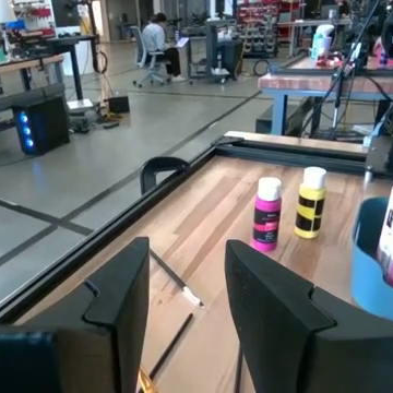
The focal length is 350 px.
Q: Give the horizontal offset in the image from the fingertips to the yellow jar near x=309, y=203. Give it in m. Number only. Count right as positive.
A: +0.196
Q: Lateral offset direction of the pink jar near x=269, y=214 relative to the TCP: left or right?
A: right
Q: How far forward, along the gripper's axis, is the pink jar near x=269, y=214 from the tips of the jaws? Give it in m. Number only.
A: 0.327
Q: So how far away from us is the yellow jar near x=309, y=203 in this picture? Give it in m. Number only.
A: 0.478
